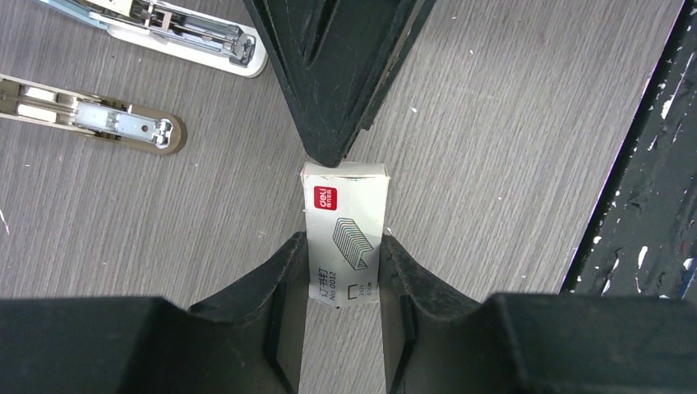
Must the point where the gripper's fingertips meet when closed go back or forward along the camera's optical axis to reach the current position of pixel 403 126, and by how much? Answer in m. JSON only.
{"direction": "forward", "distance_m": 0.075}

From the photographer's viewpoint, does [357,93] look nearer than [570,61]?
Yes

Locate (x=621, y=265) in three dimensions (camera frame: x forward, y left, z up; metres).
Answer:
(0.222, -0.173, -0.042)

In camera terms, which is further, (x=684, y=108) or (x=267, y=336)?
(x=684, y=108)

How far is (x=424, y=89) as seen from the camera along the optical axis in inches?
8.75

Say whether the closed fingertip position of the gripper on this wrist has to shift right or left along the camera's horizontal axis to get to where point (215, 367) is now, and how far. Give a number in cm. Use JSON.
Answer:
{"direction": "left", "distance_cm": 1.7}

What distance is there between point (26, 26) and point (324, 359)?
299 mm

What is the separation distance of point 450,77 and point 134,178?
218 mm

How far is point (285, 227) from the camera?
23.4 centimetres

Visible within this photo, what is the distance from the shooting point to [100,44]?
0.233m

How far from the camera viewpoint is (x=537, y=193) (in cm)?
22.3

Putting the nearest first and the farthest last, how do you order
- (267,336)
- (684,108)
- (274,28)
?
(267,336) → (274,28) → (684,108)

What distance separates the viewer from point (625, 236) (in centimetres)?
22.1

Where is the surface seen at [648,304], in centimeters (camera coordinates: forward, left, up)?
(3.4, -2.9, -1.0)

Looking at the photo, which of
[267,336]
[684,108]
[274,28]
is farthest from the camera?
[684,108]

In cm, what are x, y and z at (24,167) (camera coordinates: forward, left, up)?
(24.2, 22.4, 2.2)

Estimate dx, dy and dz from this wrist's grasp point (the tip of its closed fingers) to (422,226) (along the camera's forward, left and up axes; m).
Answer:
(0.079, -0.050, 0.000)

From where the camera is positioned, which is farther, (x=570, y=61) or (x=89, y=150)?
(x=89, y=150)

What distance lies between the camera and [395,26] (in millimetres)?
95

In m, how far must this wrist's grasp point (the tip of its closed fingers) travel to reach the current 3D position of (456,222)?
0.106

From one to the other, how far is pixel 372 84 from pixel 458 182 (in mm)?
136

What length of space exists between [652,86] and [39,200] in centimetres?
40.7

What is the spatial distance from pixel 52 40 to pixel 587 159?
35.6 centimetres

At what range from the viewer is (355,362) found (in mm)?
239

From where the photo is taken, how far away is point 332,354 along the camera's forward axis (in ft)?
0.784

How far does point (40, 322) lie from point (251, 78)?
218 millimetres

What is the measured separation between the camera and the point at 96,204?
24.1 centimetres
